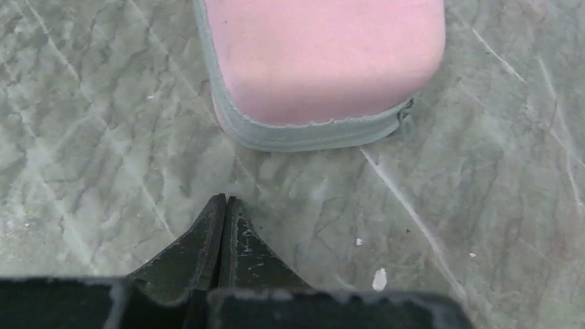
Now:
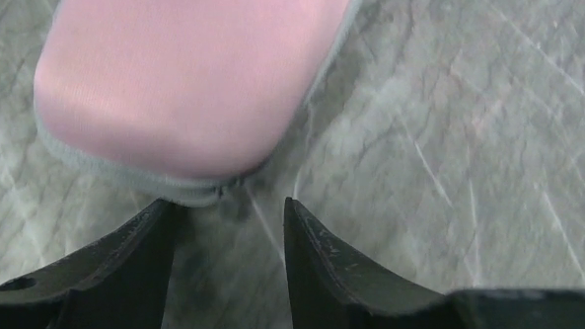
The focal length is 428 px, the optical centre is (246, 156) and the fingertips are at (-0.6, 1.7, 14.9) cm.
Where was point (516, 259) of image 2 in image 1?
out of view
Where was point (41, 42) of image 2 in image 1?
[107, 2]
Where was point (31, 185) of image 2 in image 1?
[121, 125]
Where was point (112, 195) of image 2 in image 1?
[195, 121]
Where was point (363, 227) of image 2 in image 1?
[439, 116]
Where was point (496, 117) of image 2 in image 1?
out of view
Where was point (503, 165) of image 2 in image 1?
[570, 35]
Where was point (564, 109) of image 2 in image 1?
out of view
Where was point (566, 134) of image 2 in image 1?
out of view
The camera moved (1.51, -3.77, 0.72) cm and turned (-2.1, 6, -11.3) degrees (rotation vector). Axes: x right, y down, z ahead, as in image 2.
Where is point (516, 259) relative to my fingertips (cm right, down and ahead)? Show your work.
Same point in image 1: out of view, so can't triangulate
Estimated depth ≈ 18.6 cm
Right of the camera ≈ 11.9 cm
Down from the camera ≈ 4.5 cm
Offset = (right, down, depth) - fingertips = (11.9, 4.5, 18.6) - (-0.6, 1.7, 14.9) = (12.5, 2.8, 3.7) cm
If I closed now, would that point be between the fingertips? no
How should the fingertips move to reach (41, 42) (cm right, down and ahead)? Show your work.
Same point in image 1: (107, 2)
Lens distortion: small
Without the rotation = (107, 2) rotated by (2.1, -6, 11.3) degrees = (90, -52)
Disparity in y = -52 - 42 = -94 px
Pixels from centre = -52 - 156 = -208 px
Depth = (focal length × move down - pixels from centre × move ahead) / disparity = (428 × (-3.77) - (-208) × 0.72) / (-94) = (-1613.56 - (-149.76)) / (-94) = -1463.8 / (-94) = 15.6 cm
Right of the camera = (x - centre x) × depth / focal length = (41 - 246) × 15.6 / 428 = -7.5 cm
Down from the camera = (y - centre y) × depth / focal length = (42 - 156) × 15.6 / 428 = -4.2 cm
Offset = (right, down, depth) - fingertips = (-7.5, -4.2, 15.6) - (-0.6, 1.7, 14.9) = (-6.9, -5.9, 0.7) cm
If I closed now, would that point be between the fingertips? no
